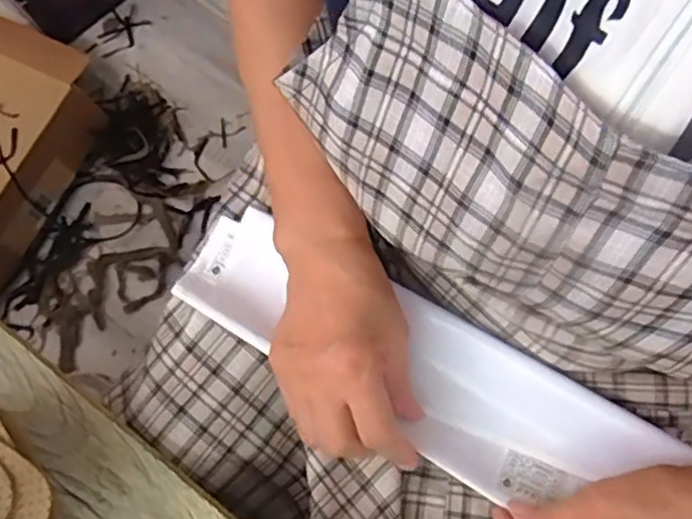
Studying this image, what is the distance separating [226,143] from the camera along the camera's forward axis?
104.6cm

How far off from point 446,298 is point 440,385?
0.183 ft

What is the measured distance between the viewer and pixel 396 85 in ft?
0.916

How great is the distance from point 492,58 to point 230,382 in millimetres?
271

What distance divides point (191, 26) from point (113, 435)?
35.00 inches

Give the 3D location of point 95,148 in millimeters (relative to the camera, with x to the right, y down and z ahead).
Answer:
(-381, -170, 1006)

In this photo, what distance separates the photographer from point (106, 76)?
107.4 centimetres

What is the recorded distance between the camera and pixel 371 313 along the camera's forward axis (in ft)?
1.217

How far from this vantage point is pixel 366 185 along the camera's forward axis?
0.324 metres

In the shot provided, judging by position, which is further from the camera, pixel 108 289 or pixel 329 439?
pixel 108 289

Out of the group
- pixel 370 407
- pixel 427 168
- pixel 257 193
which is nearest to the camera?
pixel 427 168

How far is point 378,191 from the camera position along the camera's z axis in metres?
0.320

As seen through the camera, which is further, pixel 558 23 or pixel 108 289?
pixel 108 289

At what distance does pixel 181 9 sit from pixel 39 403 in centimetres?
89.4

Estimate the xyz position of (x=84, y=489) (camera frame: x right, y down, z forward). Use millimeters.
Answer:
(-154, 135, 390)

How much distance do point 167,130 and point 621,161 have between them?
91.8 centimetres

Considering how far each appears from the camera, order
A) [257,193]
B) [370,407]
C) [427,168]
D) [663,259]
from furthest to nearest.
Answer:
[257,193] → [370,407] → [427,168] → [663,259]

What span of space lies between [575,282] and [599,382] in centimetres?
15.7

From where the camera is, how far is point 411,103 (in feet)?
0.914

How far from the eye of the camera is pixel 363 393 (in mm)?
356

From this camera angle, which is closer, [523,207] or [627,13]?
[627,13]

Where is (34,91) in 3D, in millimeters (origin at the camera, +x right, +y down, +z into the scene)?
(-463, -249, 981)

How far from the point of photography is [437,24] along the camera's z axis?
253 millimetres
